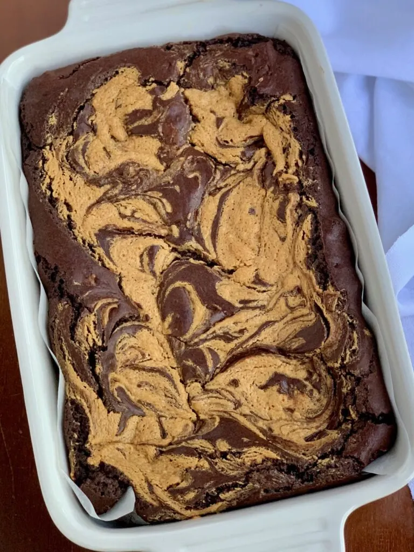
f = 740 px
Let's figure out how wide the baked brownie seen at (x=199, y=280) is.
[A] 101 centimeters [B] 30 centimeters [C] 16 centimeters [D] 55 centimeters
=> [C]
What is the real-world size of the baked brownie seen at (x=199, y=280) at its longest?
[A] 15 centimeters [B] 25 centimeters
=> [B]
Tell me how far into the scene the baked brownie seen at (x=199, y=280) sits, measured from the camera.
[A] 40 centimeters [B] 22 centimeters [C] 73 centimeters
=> [A]
